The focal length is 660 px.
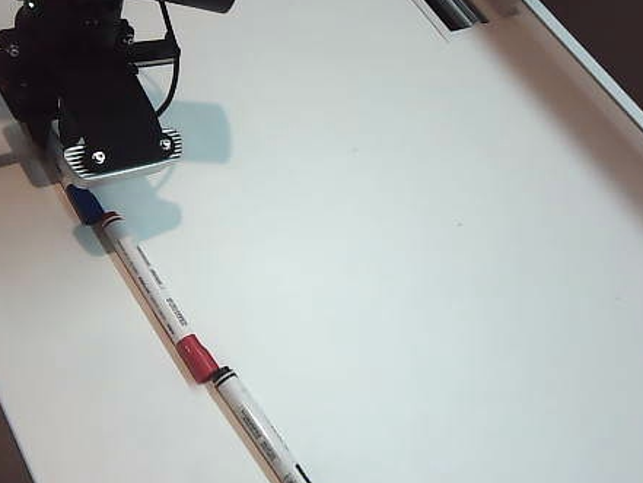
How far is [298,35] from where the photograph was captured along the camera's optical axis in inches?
26.59

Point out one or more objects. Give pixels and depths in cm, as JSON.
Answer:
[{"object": "black-capped marker", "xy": [276, 461], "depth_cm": 42.8}]

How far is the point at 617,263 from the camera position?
64.1 centimetres

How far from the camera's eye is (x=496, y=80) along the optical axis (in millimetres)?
735

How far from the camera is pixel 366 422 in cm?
47.4

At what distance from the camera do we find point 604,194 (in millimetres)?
689

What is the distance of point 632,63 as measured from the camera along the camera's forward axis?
0.733 meters

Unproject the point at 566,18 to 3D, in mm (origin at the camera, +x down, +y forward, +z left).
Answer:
(-254, 778, -279)

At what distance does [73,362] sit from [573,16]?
2.142 feet

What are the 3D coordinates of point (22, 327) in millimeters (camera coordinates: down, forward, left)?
(57, 433, 198)

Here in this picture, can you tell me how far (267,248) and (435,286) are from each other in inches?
5.74

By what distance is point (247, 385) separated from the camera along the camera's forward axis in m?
0.460

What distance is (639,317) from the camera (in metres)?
0.612

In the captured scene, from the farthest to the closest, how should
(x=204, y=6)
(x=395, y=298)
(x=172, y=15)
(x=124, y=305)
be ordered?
(x=172, y=15) → (x=395, y=298) → (x=124, y=305) → (x=204, y=6)

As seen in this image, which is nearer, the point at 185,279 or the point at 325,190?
the point at 185,279

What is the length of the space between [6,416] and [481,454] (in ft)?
1.076

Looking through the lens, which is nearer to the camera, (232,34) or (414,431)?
(414,431)

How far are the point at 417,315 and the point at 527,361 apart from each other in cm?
9.8
